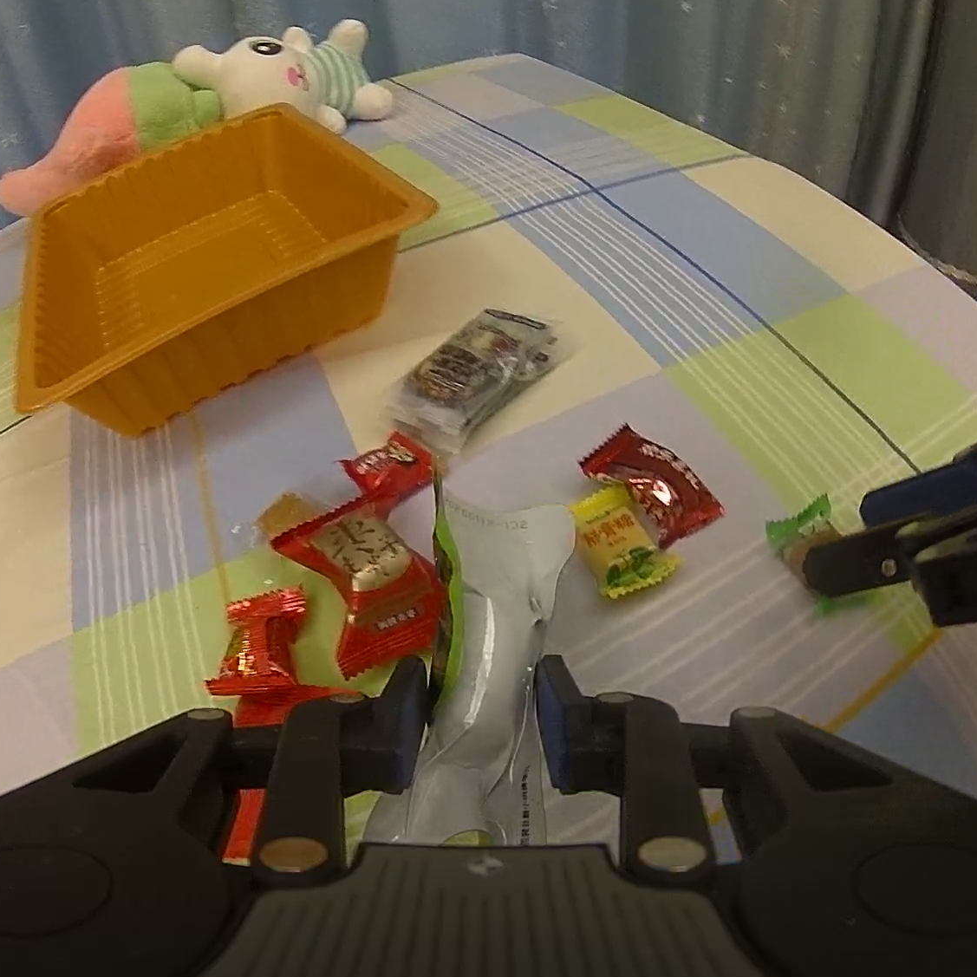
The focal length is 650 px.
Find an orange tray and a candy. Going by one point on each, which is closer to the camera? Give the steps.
Orange tray: pixel (247, 243), depth ≈ 39.5 cm
Candy: pixel (666, 490), depth ≈ 23.7 cm
Comparison: 23.7 < 39.5
Answer: candy
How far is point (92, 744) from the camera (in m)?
0.206
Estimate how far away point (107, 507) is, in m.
0.275
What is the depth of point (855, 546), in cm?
18.5
